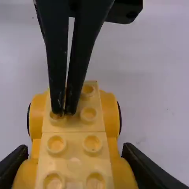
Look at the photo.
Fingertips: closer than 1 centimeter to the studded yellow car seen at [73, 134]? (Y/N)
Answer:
N.
